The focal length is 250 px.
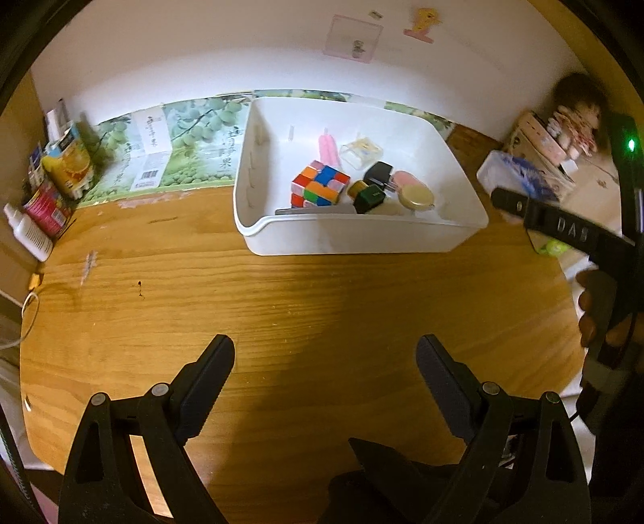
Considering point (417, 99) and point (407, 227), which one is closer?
point (407, 227)

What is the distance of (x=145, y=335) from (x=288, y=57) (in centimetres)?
40.4

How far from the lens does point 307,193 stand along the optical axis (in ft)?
0.912

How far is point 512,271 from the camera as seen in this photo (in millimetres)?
362

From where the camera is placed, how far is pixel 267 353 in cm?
24.2

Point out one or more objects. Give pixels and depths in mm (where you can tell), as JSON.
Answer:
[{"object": "pink tube", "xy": [329, 147], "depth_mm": 365}, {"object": "white bottle", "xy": [31, 235]}, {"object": "clear case", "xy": [361, 155]}, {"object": "round compact", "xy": [419, 196], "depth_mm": 336}, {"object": "white plastic bin", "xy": [362, 238], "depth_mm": 272}, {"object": "green fruit-print box", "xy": [169, 153], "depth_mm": 340}]

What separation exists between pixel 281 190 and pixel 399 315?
9.14 inches

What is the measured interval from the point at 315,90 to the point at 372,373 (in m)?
0.398

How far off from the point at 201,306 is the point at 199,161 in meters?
0.245

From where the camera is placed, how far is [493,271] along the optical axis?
0.350m

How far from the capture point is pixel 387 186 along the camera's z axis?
0.362m

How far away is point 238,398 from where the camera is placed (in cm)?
21.5

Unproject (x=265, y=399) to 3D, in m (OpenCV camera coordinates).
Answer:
(-0.057, 0.131, 0.220)

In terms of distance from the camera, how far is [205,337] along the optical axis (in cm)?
23.6

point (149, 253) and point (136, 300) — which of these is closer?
point (136, 300)

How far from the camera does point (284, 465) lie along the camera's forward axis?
19.1 cm

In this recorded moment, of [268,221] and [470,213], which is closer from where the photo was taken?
[268,221]

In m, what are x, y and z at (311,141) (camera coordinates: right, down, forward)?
(-0.019, -0.223, 0.390)
